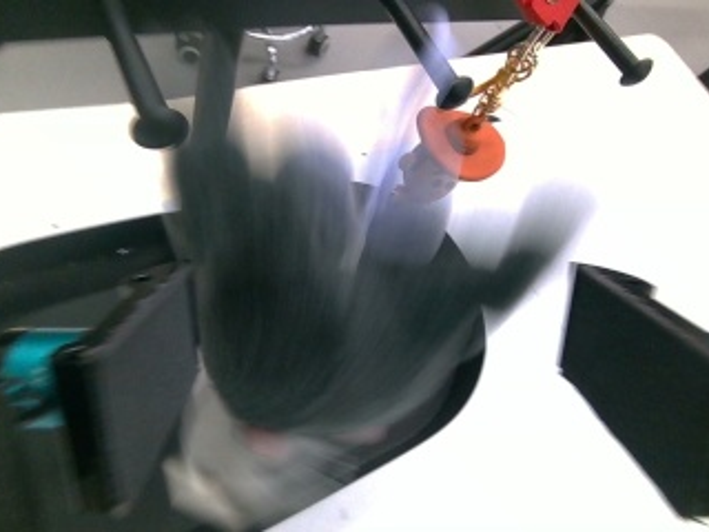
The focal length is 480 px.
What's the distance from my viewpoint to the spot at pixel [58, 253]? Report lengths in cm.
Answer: 22.4 centimetres
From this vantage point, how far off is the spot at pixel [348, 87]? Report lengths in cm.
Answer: 39.1 centimetres
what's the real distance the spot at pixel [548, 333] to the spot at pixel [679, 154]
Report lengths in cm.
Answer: 28.8 centimetres
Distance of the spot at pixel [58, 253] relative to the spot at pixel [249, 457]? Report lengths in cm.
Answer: 13.4 centimetres
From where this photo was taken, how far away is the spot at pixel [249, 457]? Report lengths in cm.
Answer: 22.8 centimetres
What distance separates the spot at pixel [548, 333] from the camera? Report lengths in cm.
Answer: 33.2 centimetres
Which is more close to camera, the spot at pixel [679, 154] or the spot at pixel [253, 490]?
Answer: The spot at pixel [253, 490]
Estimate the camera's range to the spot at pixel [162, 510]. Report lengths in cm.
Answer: 20.9 centimetres
